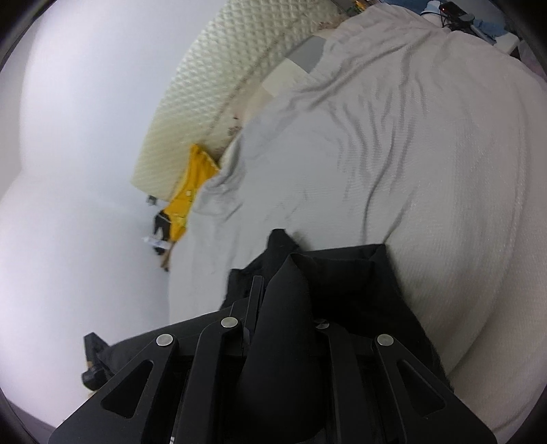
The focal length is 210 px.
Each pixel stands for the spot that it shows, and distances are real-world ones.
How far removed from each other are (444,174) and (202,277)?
2.578 ft

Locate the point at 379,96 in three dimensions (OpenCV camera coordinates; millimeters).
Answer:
(232, -284, 344)

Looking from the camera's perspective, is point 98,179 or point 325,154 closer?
point 325,154

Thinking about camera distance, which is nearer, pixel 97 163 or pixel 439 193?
pixel 439 193

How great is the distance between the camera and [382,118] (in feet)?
1.092

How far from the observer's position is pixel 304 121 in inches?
21.02

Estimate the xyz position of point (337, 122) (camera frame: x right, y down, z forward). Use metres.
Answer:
(0.153, -0.247, 0.431)

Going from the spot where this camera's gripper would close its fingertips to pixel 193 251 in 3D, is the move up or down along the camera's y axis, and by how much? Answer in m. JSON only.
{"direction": "down", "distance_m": 0.064}

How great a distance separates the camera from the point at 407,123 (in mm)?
284

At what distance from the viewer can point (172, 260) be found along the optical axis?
1179 millimetres

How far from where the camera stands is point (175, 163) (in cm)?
118.8

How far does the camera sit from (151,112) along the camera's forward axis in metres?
0.961

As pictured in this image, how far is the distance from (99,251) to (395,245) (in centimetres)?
183.3

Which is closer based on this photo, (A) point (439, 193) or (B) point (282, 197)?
(A) point (439, 193)

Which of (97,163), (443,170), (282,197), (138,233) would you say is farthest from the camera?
(138,233)

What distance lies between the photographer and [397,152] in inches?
11.57

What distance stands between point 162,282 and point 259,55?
1717 millimetres

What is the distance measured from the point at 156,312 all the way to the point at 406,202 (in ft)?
5.536

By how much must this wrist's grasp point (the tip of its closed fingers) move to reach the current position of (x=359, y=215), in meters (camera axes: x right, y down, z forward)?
(0.144, -0.057, 0.200)

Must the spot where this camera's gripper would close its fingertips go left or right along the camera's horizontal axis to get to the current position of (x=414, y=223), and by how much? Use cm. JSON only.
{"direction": "right", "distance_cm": 19.8}

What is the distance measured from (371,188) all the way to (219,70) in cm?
96.5

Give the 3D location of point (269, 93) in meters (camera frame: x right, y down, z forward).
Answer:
(-0.011, -0.517, 0.690)

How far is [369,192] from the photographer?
1.065 ft

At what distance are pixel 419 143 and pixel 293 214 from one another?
304 mm

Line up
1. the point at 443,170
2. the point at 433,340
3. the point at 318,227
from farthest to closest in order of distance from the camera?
the point at 318,227, the point at 443,170, the point at 433,340

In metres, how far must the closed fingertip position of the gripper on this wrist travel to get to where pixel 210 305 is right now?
0.595

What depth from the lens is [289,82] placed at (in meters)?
0.621
